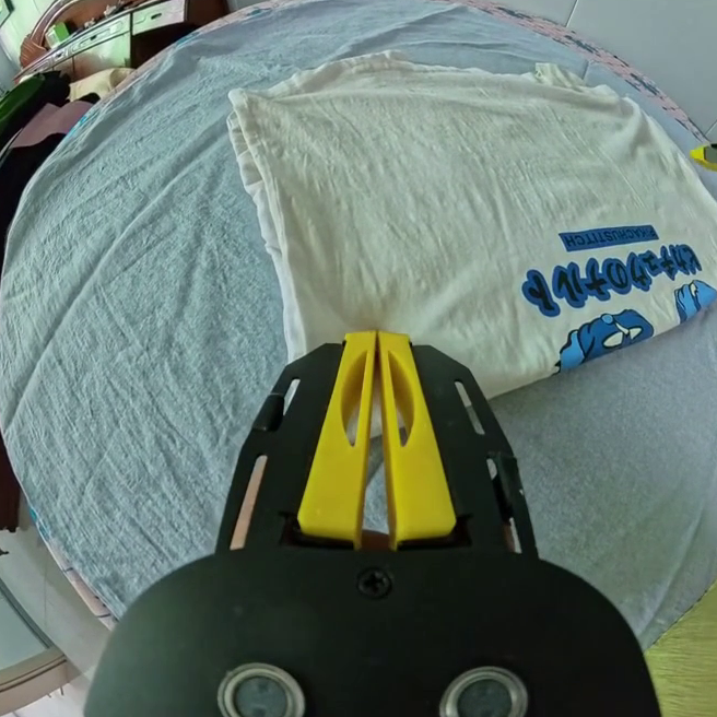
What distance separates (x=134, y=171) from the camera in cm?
21.8

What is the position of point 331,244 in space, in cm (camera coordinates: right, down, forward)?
(-1.7, -7.0, 18.2)

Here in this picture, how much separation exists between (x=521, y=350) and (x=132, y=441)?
24.3cm

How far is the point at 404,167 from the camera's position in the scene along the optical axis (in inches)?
7.85

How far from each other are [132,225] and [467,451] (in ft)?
0.922

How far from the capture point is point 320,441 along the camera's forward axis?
7.9 cm

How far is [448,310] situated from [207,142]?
0.262 metres

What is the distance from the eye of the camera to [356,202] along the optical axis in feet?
0.626

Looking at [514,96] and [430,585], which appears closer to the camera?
[430,585]

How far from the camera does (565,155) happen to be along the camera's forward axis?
0.208 m

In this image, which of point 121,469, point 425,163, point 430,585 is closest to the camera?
point 430,585

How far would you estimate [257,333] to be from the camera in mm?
177

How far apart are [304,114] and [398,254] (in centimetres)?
16.5

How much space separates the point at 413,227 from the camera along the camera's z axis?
7.28 inches

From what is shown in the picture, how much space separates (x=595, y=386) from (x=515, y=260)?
0.324 feet

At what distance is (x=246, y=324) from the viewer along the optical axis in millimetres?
179

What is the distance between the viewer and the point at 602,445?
0.508 feet

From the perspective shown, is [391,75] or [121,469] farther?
[391,75]

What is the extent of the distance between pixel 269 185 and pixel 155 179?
0.418 ft

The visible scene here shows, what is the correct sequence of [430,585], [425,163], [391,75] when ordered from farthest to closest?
[391,75] → [425,163] → [430,585]

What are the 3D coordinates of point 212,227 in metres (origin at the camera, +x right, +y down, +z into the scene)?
(-0.106, -0.093, 0.197)

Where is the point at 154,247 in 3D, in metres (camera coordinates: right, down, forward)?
(-0.155, -0.081, 0.195)

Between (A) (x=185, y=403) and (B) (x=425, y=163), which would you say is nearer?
(A) (x=185, y=403)
